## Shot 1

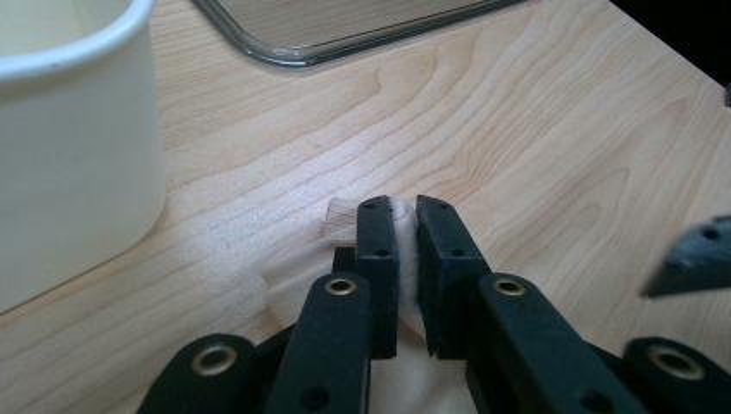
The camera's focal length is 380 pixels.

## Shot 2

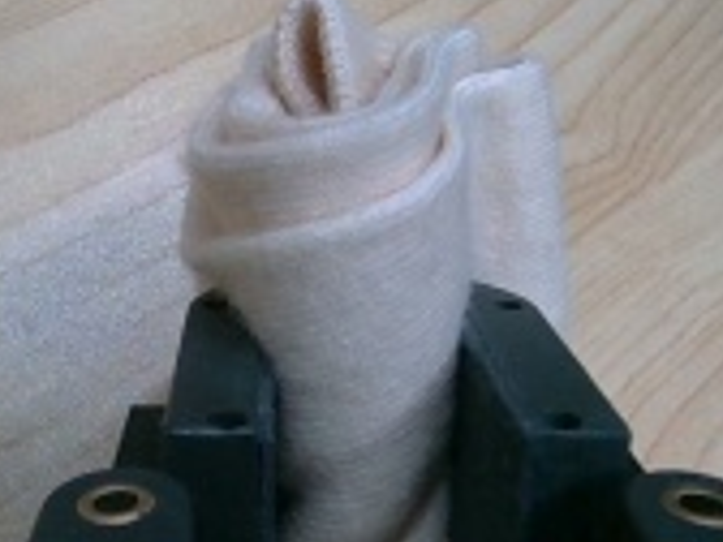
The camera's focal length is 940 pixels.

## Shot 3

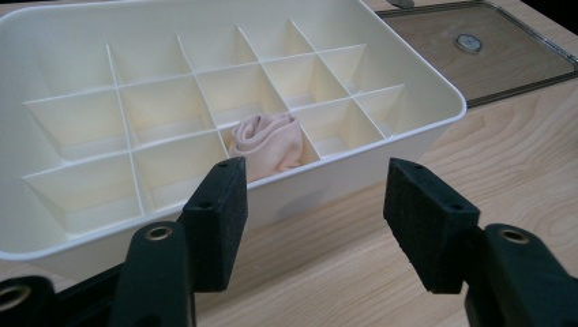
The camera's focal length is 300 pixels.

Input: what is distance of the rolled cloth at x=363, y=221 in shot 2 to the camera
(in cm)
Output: 8.2 centimeters
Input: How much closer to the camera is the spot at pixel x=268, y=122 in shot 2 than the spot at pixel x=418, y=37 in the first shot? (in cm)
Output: 14.7 centimeters
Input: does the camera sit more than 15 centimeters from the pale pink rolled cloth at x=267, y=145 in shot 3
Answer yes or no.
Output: yes
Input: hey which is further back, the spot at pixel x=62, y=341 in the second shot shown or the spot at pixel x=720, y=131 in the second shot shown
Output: the spot at pixel x=720, y=131 in the second shot shown
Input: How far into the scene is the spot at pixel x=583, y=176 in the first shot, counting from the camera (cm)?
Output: 21.1 centimeters
